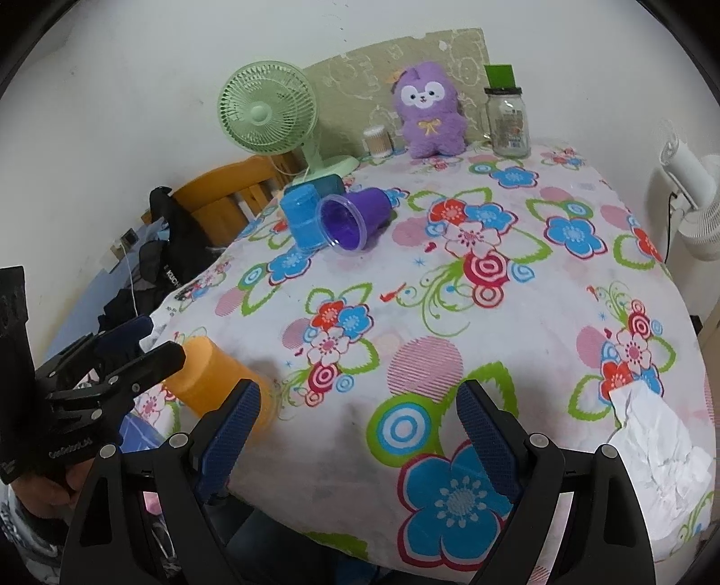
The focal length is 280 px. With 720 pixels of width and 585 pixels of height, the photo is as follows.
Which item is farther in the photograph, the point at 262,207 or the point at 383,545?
the point at 262,207

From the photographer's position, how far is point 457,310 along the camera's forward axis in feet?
0.759

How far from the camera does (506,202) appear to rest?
0.317 m

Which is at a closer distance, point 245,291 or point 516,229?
point 516,229

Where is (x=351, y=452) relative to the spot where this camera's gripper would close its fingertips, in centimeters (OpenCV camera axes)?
(-0.6, 6.6, 4.9)

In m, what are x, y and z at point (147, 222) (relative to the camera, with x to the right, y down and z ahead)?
(-1.091, -0.441, 1.075)

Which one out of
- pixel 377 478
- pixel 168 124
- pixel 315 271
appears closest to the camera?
pixel 377 478

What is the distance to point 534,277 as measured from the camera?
0.223 m

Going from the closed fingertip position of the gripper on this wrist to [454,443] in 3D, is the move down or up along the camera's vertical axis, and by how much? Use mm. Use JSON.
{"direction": "down", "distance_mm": 53}

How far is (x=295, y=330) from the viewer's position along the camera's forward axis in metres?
0.284

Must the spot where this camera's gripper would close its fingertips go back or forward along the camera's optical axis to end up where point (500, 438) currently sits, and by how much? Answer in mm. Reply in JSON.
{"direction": "back", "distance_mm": 54}

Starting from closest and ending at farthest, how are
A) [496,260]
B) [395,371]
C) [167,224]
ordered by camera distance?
[395,371]
[496,260]
[167,224]

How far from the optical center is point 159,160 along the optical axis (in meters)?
0.789

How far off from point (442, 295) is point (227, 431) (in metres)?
0.214

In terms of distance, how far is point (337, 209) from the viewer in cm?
34.7

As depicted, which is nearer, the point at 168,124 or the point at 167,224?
the point at 168,124

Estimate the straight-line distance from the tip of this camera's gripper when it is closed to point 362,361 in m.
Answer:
0.101

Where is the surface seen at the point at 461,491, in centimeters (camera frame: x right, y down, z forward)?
(6.4, 11.4, 13.6)

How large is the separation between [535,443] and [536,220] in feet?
0.993

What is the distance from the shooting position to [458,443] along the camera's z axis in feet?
0.520

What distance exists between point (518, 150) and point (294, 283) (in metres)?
0.459

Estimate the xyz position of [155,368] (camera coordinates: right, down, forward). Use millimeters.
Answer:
(-116, 35, 125)

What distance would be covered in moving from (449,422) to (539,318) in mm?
116

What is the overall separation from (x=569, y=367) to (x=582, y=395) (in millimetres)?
25

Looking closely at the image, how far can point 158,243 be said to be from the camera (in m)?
0.831

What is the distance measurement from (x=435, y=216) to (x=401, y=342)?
194mm

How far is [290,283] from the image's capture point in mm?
347
